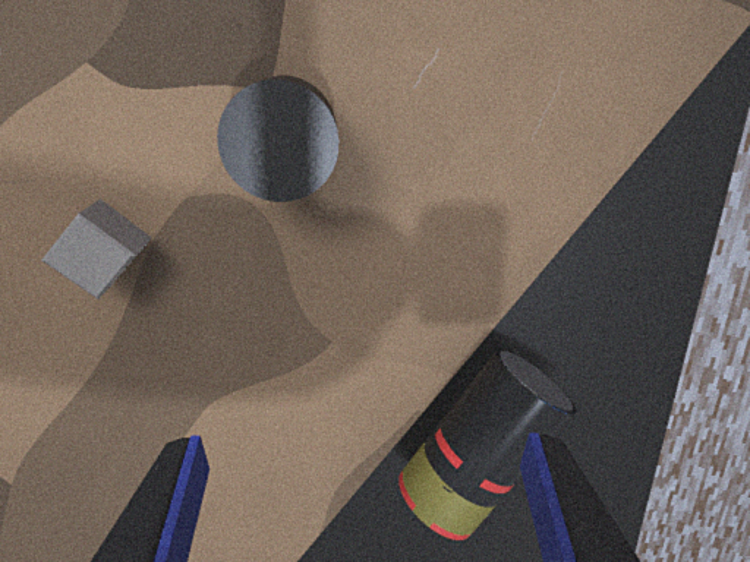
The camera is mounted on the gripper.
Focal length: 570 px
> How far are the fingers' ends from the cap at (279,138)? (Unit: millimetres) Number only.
81
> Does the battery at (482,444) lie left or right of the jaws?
right
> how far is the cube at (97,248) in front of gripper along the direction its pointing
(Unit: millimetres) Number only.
70
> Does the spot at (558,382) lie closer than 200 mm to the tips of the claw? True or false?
true
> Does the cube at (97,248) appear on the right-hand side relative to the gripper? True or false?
false
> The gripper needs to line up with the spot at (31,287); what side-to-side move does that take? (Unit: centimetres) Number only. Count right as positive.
-11
